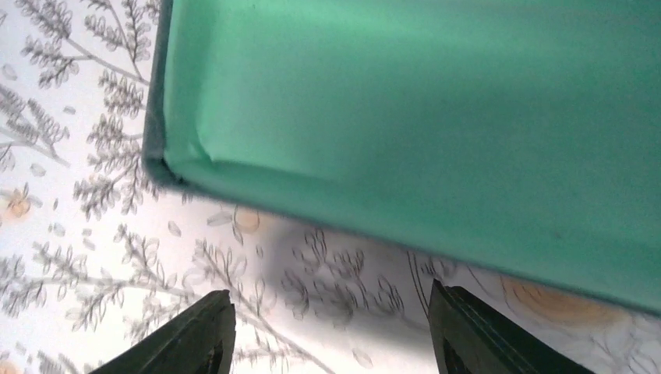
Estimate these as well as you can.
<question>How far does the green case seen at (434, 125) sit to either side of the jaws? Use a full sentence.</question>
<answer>The off-center distance of the green case seen at (434, 125) from the gripper centerline is 2.7 cm to the right.</answer>
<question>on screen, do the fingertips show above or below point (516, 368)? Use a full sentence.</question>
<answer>The fingertips appear above point (516, 368) in the photo.</answer>
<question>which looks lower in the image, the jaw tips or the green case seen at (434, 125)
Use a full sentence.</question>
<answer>In the image, the jaw tips appear lower than the green case seen at (434, 125).</answer>
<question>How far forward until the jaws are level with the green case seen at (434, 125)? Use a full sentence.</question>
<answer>The along-axis distance from the fingertips to the green case seen at (434, 125) works out to 2.3 cm.</answer>
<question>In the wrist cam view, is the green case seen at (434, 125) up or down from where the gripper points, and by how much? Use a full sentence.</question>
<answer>Measured in the wrist cam image, the green case seen at (434, 125)'s vertical distance from the end effector's aim line is 4.7 cm up.</answer>
